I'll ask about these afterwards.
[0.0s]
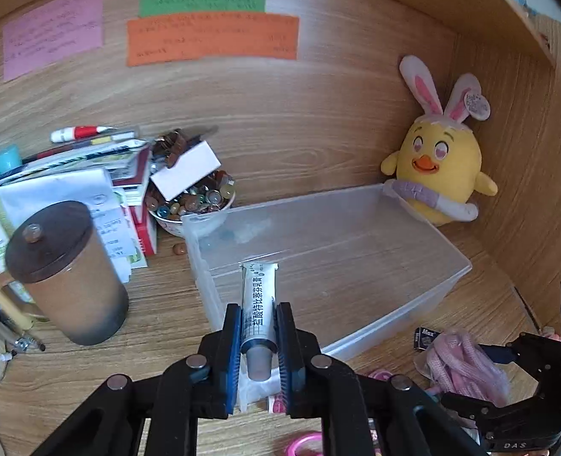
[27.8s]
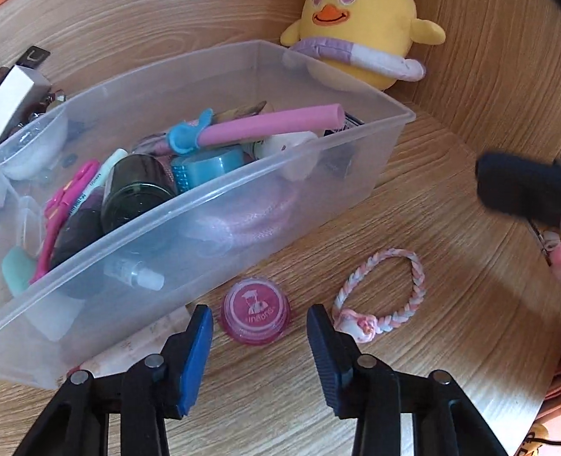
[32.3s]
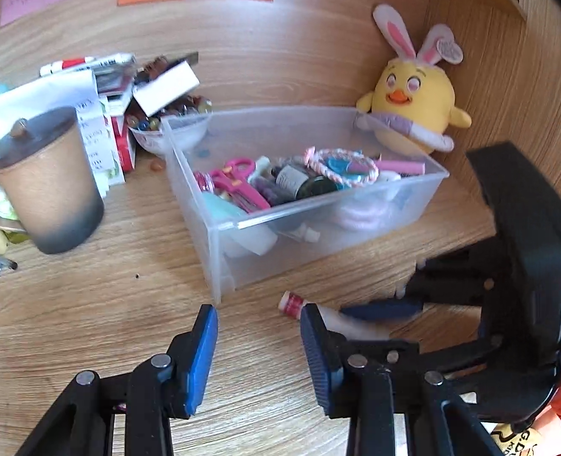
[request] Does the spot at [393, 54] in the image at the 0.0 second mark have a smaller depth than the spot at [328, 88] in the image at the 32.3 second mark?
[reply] Yep
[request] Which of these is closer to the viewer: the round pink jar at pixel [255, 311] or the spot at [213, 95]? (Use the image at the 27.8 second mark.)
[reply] The round pink jar at pixel [255, 311]
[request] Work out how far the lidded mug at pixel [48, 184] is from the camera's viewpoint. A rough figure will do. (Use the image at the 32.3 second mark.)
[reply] About 136 mm
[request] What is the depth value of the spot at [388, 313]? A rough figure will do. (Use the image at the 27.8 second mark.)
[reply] About 135 mm
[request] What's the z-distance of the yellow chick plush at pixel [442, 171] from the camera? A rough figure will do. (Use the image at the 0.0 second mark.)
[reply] About 326 mm
